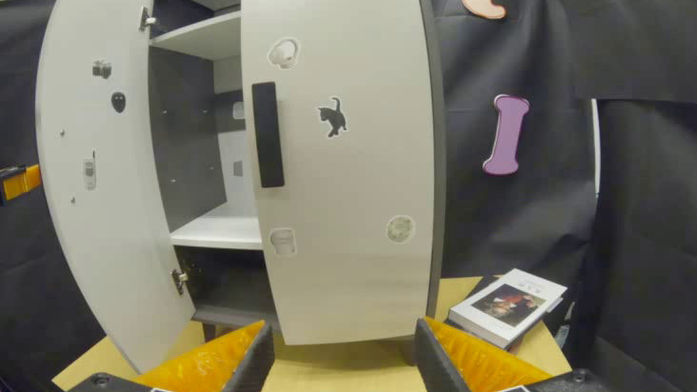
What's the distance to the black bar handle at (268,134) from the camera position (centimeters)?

35.8 cm or so.

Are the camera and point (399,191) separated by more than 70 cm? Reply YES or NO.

NO

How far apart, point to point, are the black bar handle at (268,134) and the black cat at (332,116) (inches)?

Approximately 3.3 in.

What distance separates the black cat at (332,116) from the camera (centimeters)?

It's 36.8 cm away.

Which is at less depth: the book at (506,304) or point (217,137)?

Closer: the book at (506,304)

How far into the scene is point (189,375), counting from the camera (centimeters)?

Roughly 8.3 cm.

